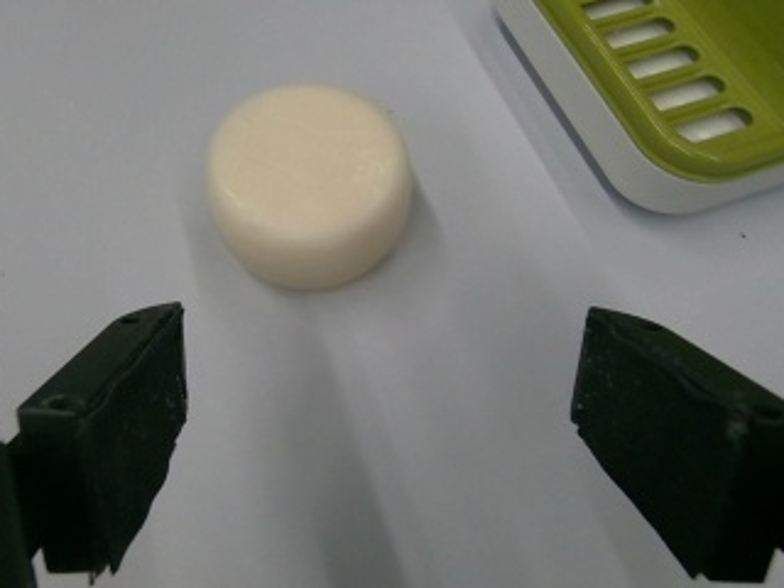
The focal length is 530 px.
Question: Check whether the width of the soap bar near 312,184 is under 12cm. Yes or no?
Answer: yes

